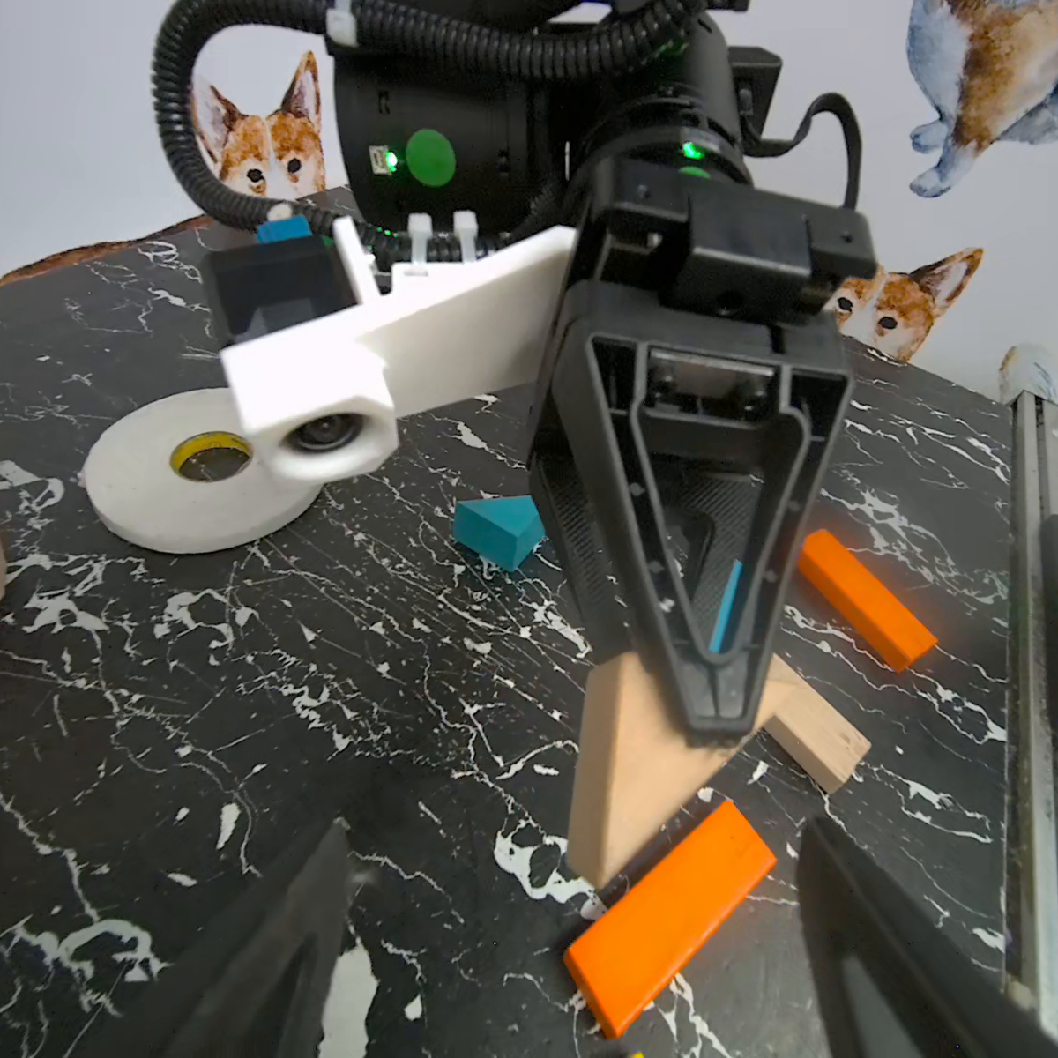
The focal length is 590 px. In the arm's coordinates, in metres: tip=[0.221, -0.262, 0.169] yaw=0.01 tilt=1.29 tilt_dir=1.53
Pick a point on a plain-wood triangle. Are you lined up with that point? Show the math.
Plain-wood triangle: at (634, 759)
Spot straight below the gripper: (496, 1026)
Offset right in the picture ≈ 0.012 m
Offset up in the picture ≈ 0.018 m
Picture right, in the arm's axes = (cos(yaw), sin(yaw)) = (cos(0.01), sin(0.01)) = (1.000, 0.010)
Picture up, in the arm's axes = (-sin(yaw), cos(yaw)) = (-0.010, 1.000)
Move = offset right * picture right + offset up * picture up = 0.012 * (1.000, 0.010) + 0.018 * (-0.010, 1.000) = (0.012, 0.018) m
Target = tip + move = (0.221, -0.262) + (0.012, 0.018) = (0.233, -0.244) m
Distance to move = sqrt(0.012^2 + 0.018^2) = 0.022 m
Lined up (within 0.02 m)? 0.022 >= 0.02, so no
